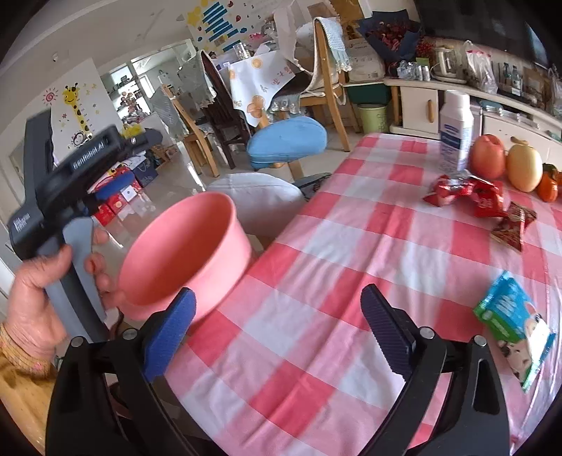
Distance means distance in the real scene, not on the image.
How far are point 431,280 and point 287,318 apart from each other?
0.15 meters

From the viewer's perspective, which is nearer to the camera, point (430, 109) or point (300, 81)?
point (430, 109)

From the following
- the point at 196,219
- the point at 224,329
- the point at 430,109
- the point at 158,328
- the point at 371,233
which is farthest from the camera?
the point at 430,109

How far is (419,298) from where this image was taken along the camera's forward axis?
16.3 cm

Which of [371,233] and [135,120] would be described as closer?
[371,233]

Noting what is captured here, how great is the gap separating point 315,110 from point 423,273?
187.7cm

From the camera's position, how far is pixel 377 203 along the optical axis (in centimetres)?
27.0

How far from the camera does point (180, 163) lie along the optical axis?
106.10 inches

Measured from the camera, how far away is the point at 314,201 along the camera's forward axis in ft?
1.03

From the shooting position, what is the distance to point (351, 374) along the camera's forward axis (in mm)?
139

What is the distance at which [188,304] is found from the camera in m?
0.10

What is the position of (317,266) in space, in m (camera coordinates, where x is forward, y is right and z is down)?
(0.232, 0.044, 0.041)

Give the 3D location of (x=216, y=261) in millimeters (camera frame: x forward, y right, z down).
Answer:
(217, -64, 34)

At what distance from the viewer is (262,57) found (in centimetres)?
98.0

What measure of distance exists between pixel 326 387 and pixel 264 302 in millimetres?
111

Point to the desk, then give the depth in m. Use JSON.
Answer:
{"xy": [351, 246], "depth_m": 0.236}

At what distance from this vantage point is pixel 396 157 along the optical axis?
335 mm

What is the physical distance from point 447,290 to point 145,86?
204.15 inches
